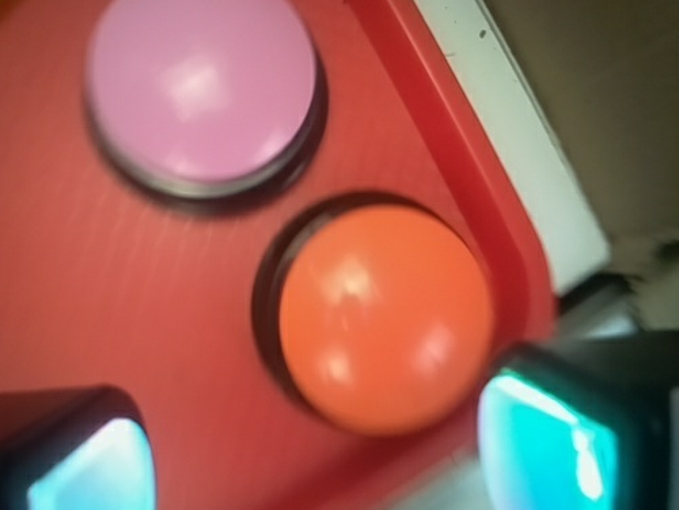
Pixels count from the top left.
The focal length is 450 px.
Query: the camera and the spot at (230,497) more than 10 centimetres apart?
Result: Yes
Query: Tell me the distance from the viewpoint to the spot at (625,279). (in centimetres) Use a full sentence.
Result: The distance from the camera to the spot at (625,279) is 19.5 centimetres.
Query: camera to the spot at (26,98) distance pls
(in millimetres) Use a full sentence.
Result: The distance between the lens and the spot at (26,98) is 158 millimetres.
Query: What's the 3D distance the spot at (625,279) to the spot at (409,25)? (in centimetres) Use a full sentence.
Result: The Euclidean distance from the spot at (625,279) to the spot at (409,25) measures 14.2 centimetres.
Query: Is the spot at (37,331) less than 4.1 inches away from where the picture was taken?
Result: No
